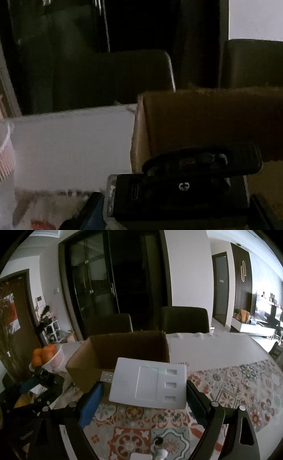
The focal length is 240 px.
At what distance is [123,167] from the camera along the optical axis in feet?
1.380

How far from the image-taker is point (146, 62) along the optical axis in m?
0.663

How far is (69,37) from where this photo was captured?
1466 mm

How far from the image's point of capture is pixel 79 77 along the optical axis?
27.05 inches

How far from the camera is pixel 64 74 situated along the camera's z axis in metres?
0.693

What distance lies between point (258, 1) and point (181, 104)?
1.259m

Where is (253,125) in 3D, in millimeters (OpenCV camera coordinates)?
(157, 14, 314)

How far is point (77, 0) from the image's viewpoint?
134.4 centimetres

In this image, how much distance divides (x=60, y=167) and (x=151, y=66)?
369mm

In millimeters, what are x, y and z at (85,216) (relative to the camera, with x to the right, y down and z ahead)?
(-24, 41, 91)

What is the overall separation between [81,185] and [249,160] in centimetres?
35.6

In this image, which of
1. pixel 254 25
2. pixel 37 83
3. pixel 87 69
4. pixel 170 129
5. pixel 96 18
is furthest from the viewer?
pixel 37 83

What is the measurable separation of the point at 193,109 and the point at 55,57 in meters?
1.449

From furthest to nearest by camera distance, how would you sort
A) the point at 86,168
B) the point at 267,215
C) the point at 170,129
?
the point at 86,168
the point at 170,129
the point at 267,215

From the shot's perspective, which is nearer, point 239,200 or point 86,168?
point 239,200

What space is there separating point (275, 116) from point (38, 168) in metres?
0.436

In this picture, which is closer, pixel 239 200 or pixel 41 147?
pixel 239 200

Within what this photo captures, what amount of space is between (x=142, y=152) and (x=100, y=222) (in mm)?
139

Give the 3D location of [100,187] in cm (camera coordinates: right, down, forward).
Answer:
(-7.0, 11.8, 38.4)

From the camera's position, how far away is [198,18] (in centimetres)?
146.4

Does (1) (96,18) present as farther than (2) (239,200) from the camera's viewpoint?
Yes

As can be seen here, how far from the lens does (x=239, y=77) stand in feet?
2.484
